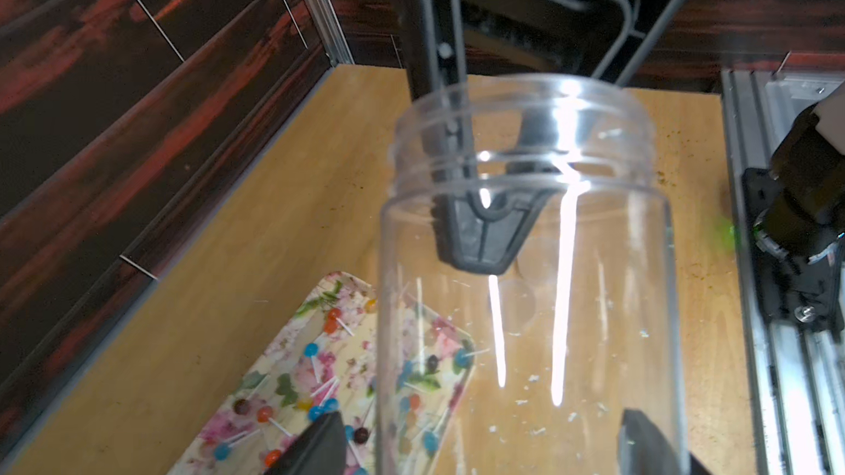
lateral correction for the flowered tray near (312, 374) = left
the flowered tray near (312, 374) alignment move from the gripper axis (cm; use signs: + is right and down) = -17.4, 22.2
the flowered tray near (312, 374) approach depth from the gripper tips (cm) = 21.7
